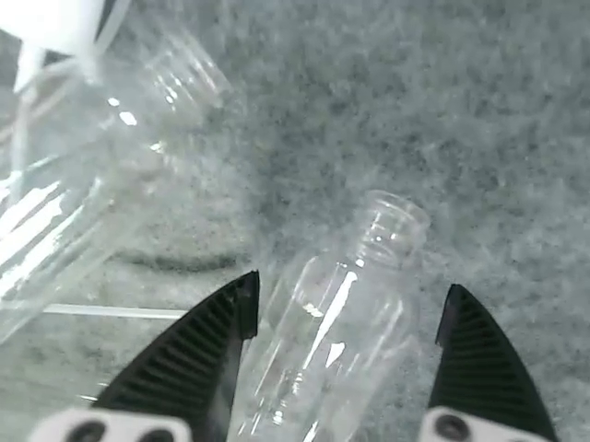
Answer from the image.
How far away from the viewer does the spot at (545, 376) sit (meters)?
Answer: About 0.149 m
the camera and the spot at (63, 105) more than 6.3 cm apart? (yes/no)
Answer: Yes
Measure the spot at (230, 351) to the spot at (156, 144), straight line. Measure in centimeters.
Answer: About 6.8 cm
